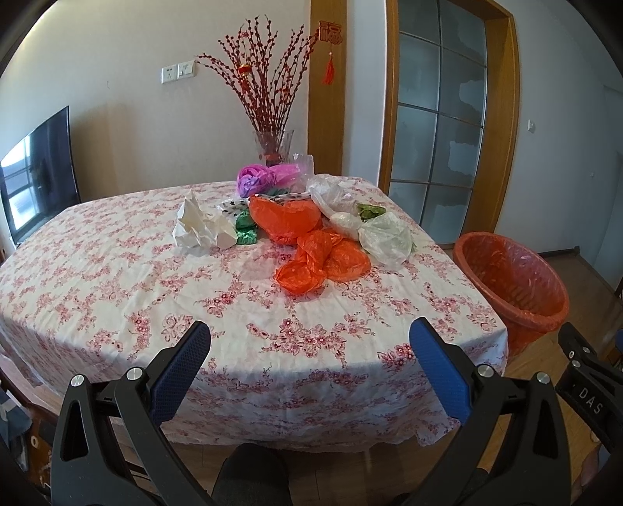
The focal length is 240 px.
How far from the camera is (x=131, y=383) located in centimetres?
5.4

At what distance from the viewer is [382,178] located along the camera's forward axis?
113.0cm

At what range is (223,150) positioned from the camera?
98.4 centimetres

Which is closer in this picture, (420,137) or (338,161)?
(338,161)

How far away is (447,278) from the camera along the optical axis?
29.9cm

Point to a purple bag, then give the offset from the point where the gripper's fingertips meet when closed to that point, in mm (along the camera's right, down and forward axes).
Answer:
(253, 180), offset (-90, -150, 231)

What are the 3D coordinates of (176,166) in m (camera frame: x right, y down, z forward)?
(-0.649, -0.420, 0.981)

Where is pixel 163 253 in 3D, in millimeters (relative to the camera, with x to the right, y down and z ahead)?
(-231, 1, 328)

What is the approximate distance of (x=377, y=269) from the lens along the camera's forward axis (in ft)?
1.031

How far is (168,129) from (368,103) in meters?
0.946

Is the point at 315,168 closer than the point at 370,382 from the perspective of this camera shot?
No

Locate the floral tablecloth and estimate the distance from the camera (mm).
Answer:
[117, 296], 237 mm

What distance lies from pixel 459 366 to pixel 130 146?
1.382 m

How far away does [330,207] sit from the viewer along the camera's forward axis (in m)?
0.385

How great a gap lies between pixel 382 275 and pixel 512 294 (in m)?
0.432

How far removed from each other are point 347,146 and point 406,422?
1082 millimetres

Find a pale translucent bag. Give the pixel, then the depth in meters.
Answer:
[386,238], 0.347 meters

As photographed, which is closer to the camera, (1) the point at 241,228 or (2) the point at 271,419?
(2) the point at 271,419

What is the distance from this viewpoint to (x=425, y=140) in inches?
52.93

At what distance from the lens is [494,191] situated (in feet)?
4.310
